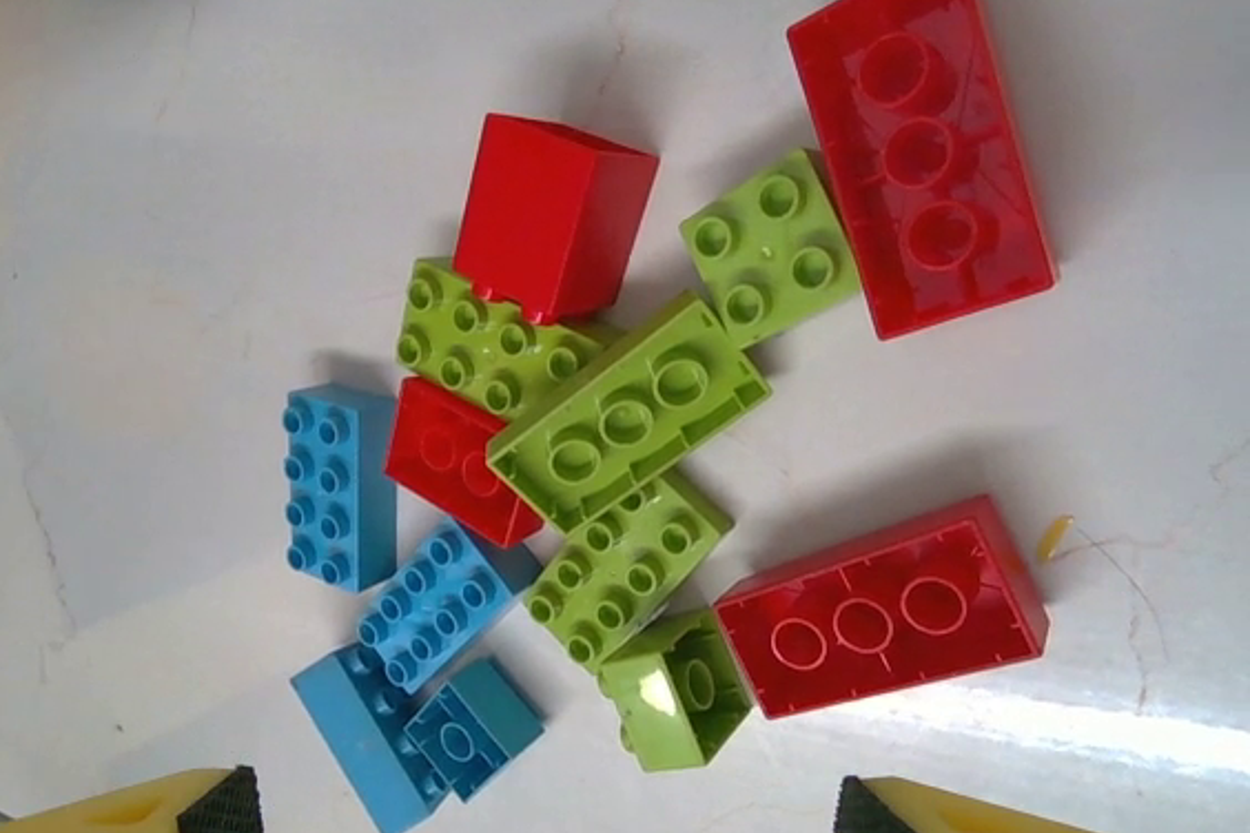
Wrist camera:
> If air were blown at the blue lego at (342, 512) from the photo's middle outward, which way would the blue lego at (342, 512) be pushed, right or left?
left
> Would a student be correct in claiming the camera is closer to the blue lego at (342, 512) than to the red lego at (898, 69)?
no
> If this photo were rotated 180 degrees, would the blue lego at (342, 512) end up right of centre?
yes
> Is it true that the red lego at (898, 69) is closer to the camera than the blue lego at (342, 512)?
yes
